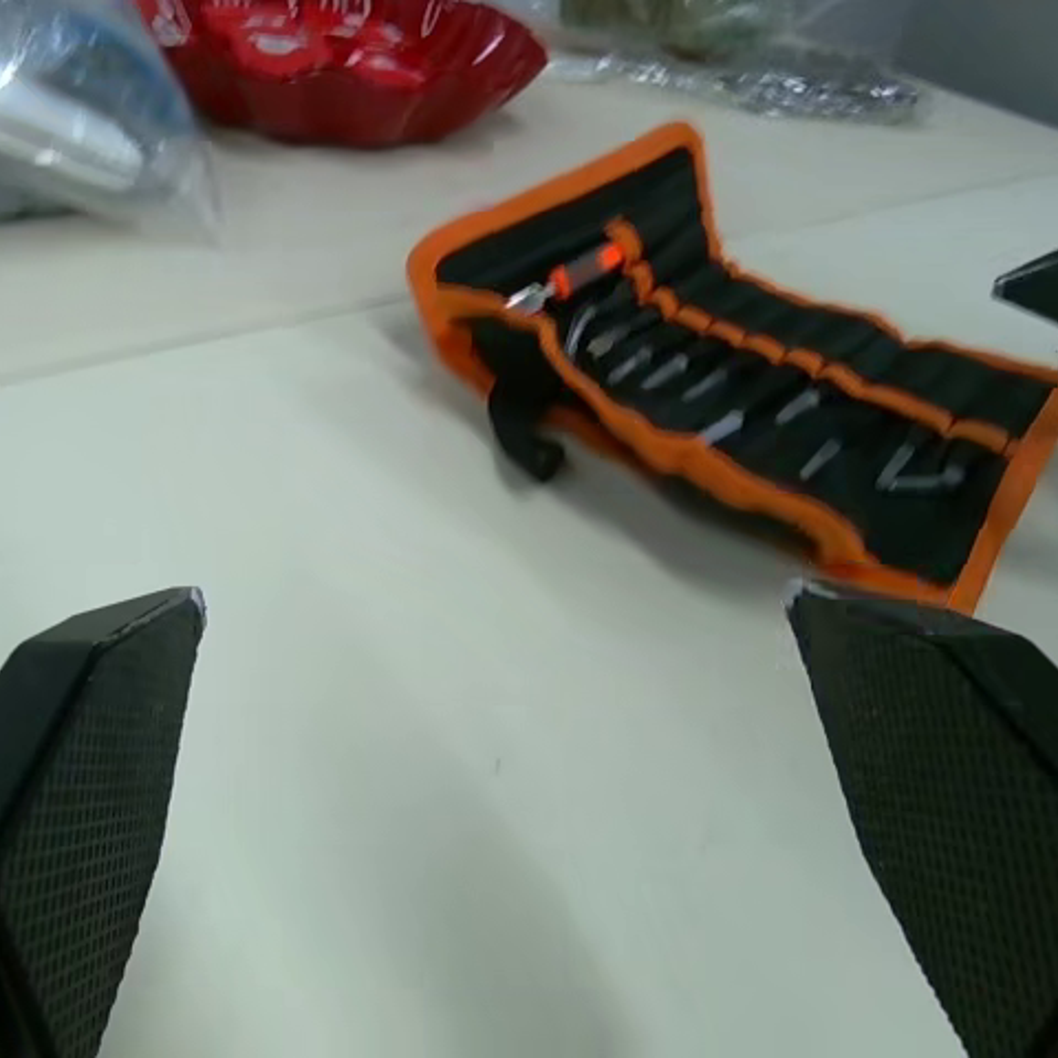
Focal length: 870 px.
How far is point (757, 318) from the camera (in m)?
0.331
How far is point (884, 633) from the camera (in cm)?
8.3
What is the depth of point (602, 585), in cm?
22.7
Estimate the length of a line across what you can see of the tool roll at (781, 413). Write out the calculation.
Actual size ≈ 19.4 cm
Endpoints: (478, 214), (995, 554)
Size in the image = √((995 - 478)² + (554 - 214)²) = 619 px
